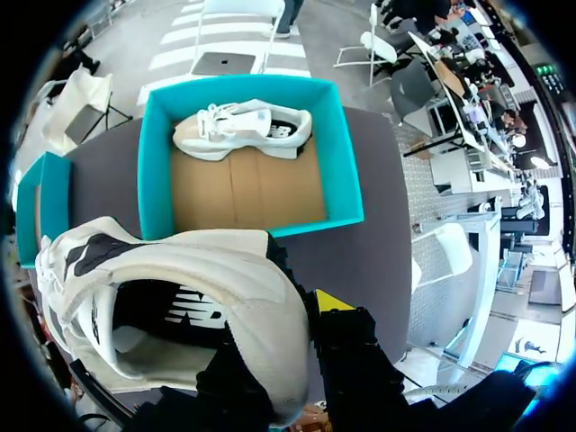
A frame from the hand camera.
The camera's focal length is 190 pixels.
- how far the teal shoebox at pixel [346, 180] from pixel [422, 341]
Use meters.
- The distance is about 2.584 meters.
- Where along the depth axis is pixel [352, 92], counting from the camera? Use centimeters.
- It's 141.5 centimeters away.
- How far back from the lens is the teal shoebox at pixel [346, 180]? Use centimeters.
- I'd estimate 34.9 centimeters.
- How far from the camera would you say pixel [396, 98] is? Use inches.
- It's about 38.6 inches away.
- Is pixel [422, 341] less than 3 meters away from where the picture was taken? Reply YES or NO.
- YES.
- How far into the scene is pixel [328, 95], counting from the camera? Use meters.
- The camera is 0.336 meters from pixel [328, 95].
